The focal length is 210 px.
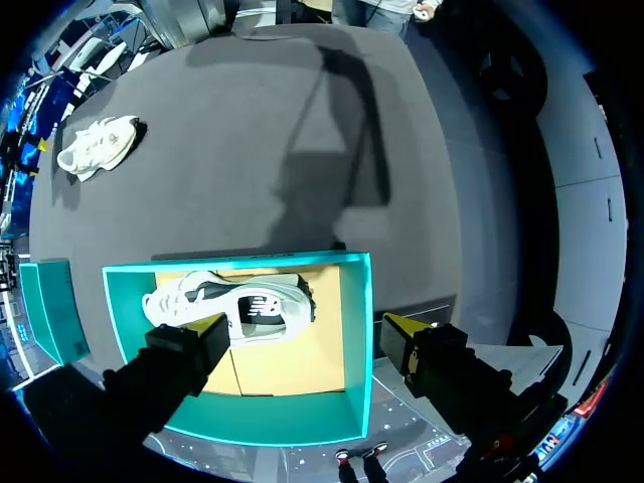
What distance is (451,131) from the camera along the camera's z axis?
39.1cm

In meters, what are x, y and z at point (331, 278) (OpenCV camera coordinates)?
(0.027, 0.063, 0.355)

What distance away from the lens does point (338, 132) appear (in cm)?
36.3

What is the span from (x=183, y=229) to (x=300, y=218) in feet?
0.71

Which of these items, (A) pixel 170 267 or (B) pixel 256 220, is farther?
(B) pixel 256 220

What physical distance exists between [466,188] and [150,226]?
68.5 centimetres

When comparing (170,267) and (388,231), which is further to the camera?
(388,231)

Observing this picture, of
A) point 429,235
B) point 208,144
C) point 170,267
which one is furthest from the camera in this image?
point 429,235

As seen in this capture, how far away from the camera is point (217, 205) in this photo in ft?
1.12

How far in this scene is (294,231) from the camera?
354 millimetres

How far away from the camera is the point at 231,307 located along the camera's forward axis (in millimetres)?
244

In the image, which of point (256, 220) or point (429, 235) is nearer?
point (256, 220)

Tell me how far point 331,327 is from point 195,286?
0.24 m

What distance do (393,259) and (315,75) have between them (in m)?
0.41

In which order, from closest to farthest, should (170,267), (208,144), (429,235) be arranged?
(170,267) < (208,144) < (429,235)

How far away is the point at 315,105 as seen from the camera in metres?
0.36

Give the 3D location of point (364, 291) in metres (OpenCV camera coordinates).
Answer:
(0.054, 0.056, 0.228)

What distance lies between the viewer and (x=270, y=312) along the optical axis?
11.72 inches

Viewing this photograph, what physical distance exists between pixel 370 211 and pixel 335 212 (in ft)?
0.21

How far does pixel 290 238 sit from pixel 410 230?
0.22m

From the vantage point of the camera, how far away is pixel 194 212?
0.34 m

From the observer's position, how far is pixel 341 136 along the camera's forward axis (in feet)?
1.19

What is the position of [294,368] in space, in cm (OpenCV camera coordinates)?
(-4.0, 23.8, 34.5)
